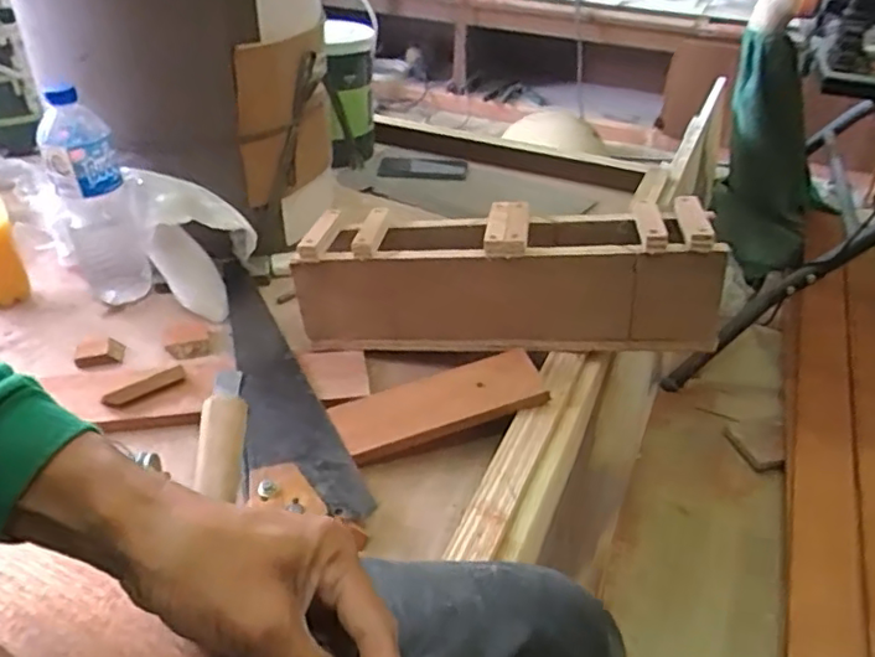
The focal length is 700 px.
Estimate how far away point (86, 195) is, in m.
0.79
